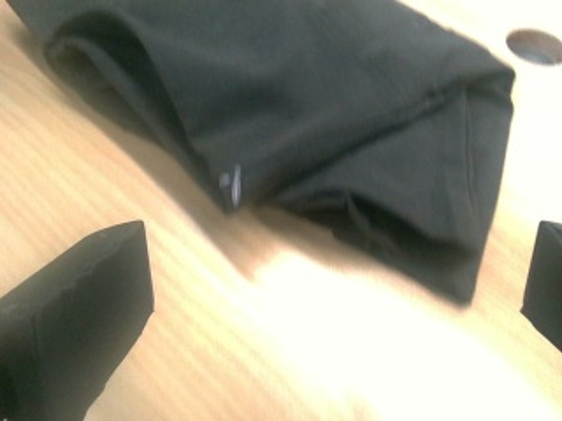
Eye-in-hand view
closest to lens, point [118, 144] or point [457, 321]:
Point [457, 321].
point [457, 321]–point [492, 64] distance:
172 millimetres.
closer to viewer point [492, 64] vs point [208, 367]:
Point [208, 367].
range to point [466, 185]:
214 millimetres.
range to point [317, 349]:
184 millimetres.
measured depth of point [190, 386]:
177 millimetres.
